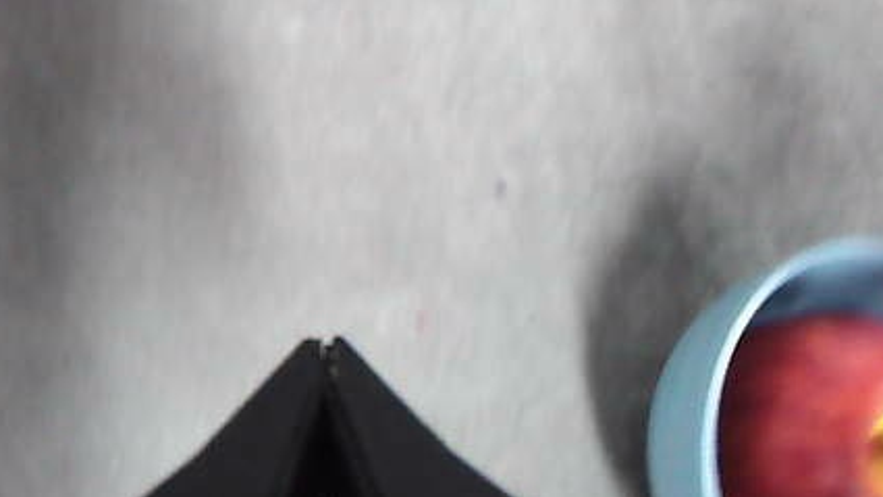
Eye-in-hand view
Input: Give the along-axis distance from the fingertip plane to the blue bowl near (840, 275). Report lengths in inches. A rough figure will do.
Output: ~5 inches
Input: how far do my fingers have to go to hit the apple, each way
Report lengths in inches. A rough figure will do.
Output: right by 5 inches, then down by 3 inches, then forward by 4 inches
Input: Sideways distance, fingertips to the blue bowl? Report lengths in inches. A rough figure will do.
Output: right by 6 inches
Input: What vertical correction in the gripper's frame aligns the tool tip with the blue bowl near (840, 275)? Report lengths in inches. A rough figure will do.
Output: down by 2 inches
